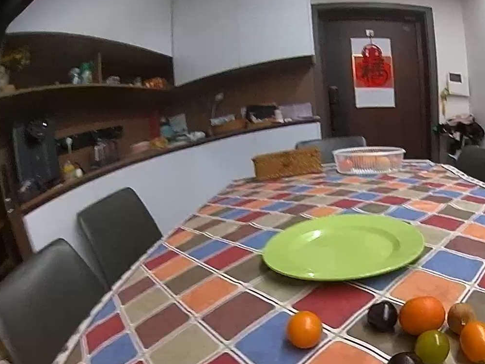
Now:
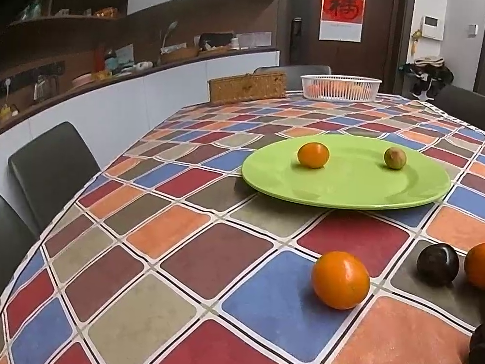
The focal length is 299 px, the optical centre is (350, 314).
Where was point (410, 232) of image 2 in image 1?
[376, 294]
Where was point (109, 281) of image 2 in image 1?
[166, 326]
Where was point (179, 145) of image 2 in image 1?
[225, 223]
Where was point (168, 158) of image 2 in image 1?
[215, 235]
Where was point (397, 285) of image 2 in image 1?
[350, 333]
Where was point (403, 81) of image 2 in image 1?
[439, 141]
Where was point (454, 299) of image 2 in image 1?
[390, 342]
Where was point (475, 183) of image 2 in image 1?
[460, 245]
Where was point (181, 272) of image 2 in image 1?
[213, 322]
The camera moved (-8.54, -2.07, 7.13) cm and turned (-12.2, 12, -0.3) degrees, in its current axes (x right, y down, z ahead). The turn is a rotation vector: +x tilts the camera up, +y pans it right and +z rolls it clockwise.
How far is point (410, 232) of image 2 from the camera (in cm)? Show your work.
In image 1: (376, 294)
Lens distortion: small
Corrected for the turn = (376, 294) rotated by (12.2, -12, 0.3) degrees = (313, 228)
Disparity in x = 313 − 410 = -97 px
Pixels from centre = 313 − 350 = -37 px
Depth = (focal length × move right − pixels from centre × move ahead) / disparity = (299 × (-8.54) − (-37) × 7.13) / (-97) = (-2553.46 − (-263.81)) / (-97) = -2289.65 / (-97) = 23.6 cm
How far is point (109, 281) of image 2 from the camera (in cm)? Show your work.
In image 1: (166, 326)
Lens distortion: too large to triangulate
Depth ≈ 17.1 cm
